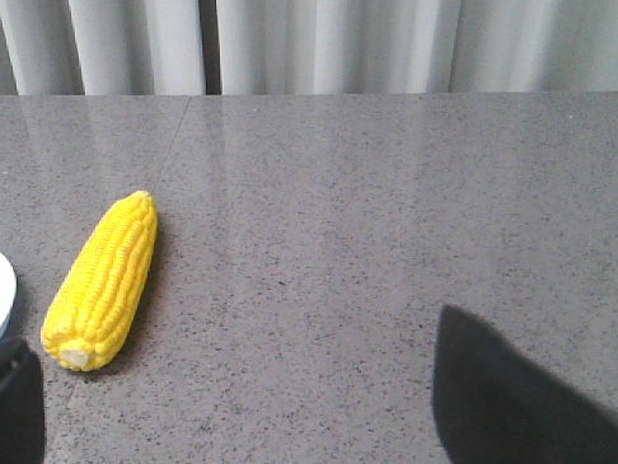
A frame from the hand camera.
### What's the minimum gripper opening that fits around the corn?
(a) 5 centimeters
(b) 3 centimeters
a

